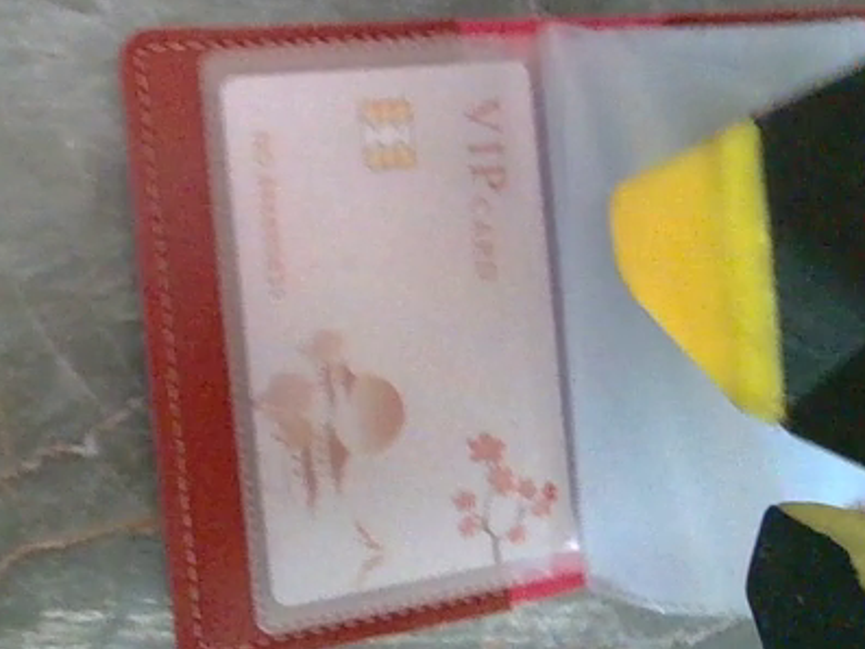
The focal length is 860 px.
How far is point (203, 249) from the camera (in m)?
0.139
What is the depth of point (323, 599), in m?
0.142
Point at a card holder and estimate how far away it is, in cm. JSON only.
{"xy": [406, 399], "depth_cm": 14.8}
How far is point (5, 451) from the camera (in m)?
0.138
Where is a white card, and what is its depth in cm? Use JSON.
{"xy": [382, 199], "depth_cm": 14.6}
